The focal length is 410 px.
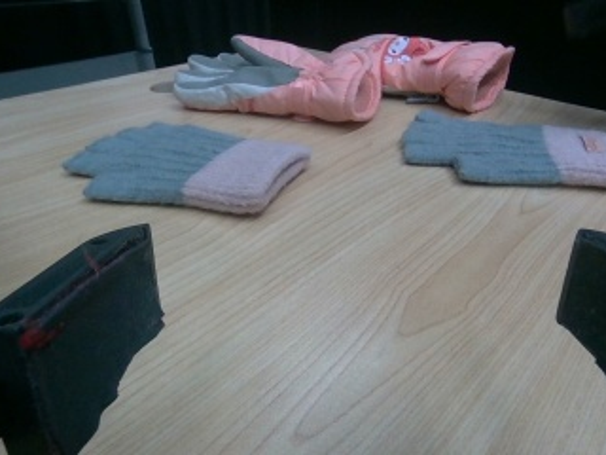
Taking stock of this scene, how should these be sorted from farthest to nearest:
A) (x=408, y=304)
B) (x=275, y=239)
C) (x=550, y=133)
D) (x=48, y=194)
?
(x=550, y=133) → (x=48, y=194) → (x=275, y=239) → (x=408, y=304)

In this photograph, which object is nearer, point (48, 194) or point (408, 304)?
point (408, 304)

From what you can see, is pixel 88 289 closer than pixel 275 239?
Yes

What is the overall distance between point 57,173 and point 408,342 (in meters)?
0.263

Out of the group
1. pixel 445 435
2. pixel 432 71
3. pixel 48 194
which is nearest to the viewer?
pixel 445 435

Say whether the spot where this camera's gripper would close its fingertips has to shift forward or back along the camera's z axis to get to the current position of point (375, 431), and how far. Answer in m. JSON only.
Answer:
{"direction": "forward", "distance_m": 0.020}

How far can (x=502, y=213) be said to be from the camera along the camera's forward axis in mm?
240

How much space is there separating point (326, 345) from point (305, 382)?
0.018m

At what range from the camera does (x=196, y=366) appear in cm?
15.5

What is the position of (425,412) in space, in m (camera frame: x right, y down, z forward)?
(0.042, 0.063, 0.138)

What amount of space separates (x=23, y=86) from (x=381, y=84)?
1457 millimetres

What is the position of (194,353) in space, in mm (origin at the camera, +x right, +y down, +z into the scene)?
(-42, 49, 160)

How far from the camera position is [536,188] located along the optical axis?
26.3 centimetres

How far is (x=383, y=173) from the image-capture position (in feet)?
0.929

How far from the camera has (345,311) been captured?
0.177 metres

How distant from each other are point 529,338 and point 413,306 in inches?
1.87

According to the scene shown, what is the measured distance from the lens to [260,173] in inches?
9.82

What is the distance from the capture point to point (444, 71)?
371 millimetres

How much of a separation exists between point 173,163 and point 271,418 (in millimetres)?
188

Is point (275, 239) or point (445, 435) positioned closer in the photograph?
point (445, 435)

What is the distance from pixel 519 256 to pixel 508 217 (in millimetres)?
38

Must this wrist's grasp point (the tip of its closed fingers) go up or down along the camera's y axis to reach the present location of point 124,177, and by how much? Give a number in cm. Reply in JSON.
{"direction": "up", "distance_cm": 3.9}

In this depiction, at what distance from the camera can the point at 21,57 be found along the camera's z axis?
4.516 feet

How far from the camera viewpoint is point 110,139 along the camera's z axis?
31.1cm

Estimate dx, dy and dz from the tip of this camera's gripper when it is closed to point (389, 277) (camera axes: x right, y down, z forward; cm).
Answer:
(2.7, 1.6, 8.2)

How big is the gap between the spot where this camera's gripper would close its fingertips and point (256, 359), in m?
0.069

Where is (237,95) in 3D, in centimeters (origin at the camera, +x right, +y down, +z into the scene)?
(-5.8, -11.7, 36.8)
